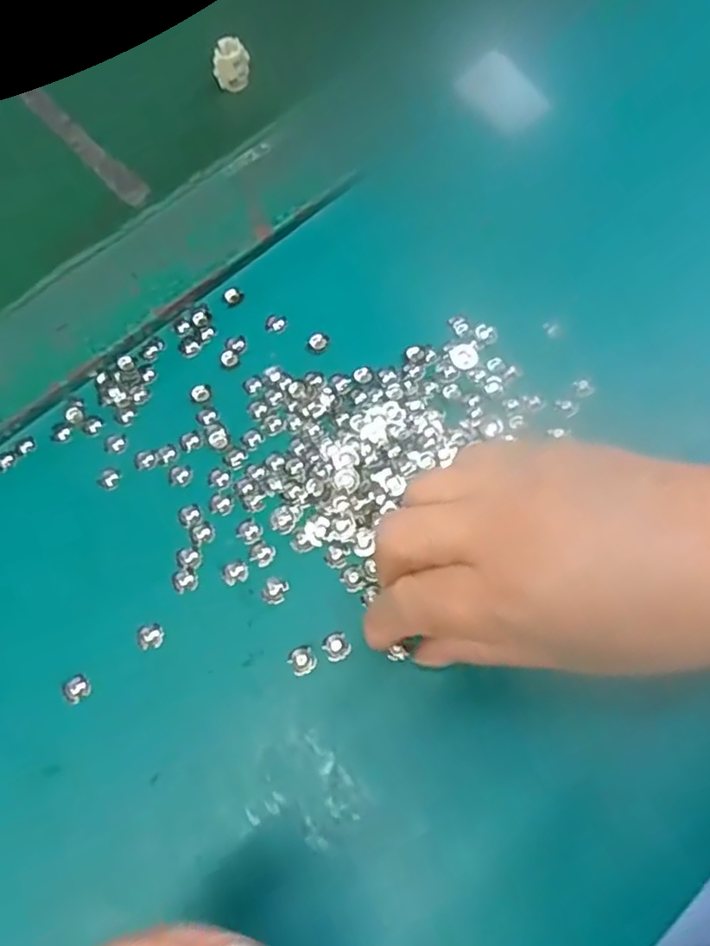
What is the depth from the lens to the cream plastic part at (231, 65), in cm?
36.8
